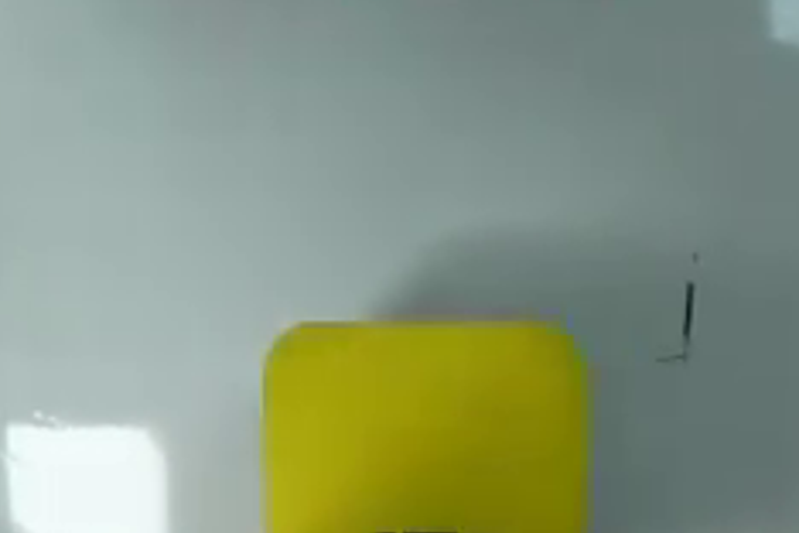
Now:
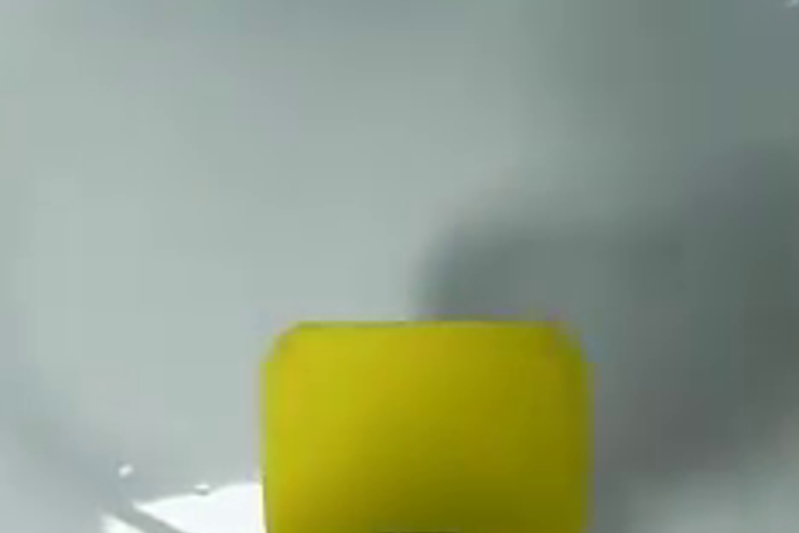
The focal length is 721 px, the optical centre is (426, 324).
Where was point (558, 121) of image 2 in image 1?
out of view
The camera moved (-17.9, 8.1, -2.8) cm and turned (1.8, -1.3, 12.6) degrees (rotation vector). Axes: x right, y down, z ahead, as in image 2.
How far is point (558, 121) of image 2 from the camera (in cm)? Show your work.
In image 1: out of view, so can't triangulate
Estimated depth ≈ 18.5 cm
